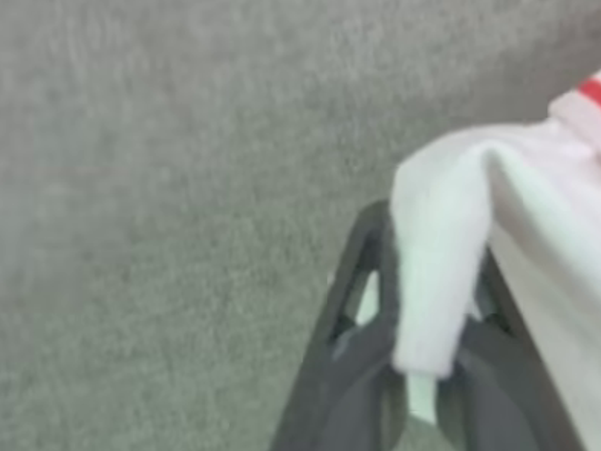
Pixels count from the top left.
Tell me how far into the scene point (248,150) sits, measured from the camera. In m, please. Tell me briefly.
Seen from the camera, point (248,150) lies at a depth of 0.150 m.
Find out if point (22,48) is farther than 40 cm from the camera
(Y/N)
N.
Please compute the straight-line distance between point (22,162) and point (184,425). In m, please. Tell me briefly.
As the crow flies, point (22,162) to point (184,425) is 0.061 m.
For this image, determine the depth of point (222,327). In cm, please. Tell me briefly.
In camera coordinates, point (222,327) has a depth of 14.9 cm.
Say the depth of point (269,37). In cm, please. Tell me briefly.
From the lens, point (269,37) is about 15.0 cm away.
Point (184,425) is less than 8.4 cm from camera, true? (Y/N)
N.
